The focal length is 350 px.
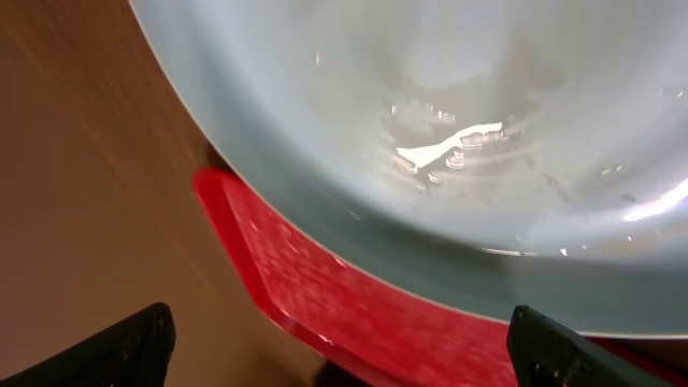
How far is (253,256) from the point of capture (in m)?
0.32

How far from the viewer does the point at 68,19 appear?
7.97 inches

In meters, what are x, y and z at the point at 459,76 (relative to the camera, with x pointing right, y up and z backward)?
(0.033, 0.032, -0.096)

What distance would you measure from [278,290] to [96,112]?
23.0 centimetres

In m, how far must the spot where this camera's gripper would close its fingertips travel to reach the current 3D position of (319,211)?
0.06

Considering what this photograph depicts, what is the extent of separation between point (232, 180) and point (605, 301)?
197mm

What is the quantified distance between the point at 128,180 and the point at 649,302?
1.410 ft

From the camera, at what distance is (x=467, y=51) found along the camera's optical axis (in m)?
0.09

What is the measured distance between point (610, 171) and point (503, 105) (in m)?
0.03

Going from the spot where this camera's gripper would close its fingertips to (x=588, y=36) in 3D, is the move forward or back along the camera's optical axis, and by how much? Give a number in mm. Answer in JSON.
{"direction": "back", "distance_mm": 19}

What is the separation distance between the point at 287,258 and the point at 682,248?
0.23 m

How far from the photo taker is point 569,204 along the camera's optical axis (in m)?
0.10

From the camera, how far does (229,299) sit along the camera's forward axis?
55.8 cm

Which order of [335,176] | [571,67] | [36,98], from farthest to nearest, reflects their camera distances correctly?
[36,98]
[335,176]
[571,67]

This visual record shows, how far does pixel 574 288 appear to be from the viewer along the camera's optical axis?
0.11 metres

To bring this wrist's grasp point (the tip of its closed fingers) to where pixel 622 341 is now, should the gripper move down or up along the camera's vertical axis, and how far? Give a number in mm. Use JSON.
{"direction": "down", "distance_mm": 23}

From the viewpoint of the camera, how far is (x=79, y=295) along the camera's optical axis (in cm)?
41.2

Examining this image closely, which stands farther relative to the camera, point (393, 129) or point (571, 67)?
point (393, 129)

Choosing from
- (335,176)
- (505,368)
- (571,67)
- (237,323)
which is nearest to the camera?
(571,67)

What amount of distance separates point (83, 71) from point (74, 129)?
12.4cm

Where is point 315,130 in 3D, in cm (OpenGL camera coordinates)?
(-1.0, 2.4, -13.4)

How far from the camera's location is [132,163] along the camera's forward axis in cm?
33.2

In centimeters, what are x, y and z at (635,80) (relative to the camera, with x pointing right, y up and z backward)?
(6.5, 2.5, -7.7)

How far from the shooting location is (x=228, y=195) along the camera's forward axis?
249 millimetres

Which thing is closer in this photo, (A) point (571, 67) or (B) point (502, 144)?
(A) point (571, 67)

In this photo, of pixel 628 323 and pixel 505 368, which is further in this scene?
pixel 505 368

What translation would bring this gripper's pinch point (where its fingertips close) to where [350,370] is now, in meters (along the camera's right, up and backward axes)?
(0.012, -0.166, -0.296)
